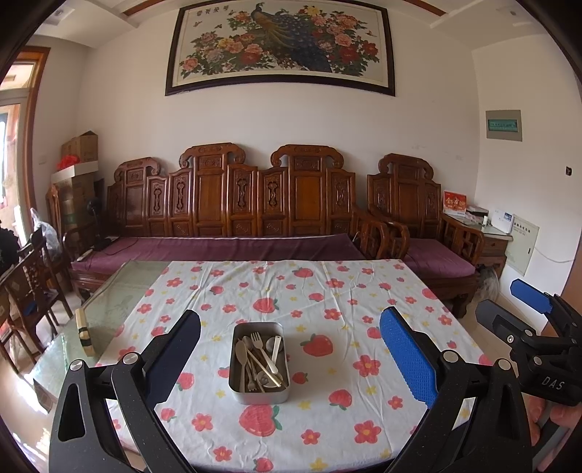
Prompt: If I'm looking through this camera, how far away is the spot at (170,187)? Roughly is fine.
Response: About 150 centimetres.

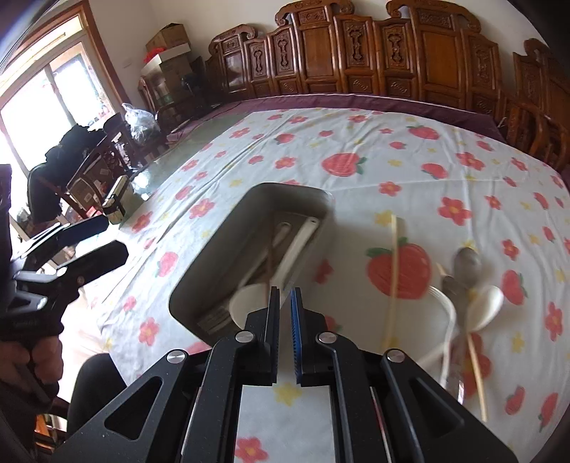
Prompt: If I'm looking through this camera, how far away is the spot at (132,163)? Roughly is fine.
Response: About 123 centimetres.

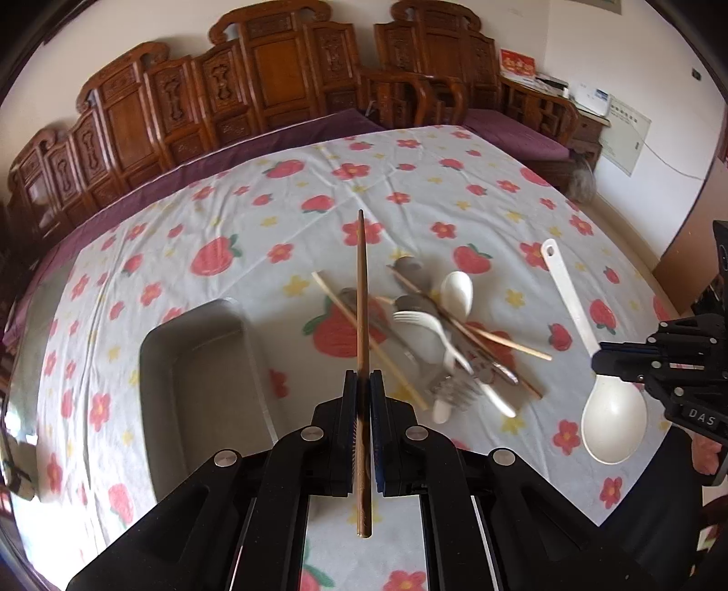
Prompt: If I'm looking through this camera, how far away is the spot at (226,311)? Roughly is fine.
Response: About 25 centimetres.

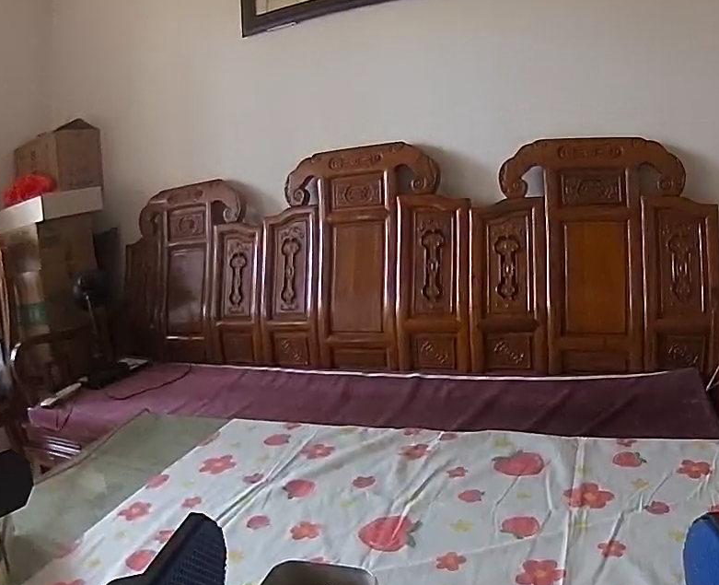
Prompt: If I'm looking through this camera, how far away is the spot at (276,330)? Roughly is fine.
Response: About 187 centimetres.

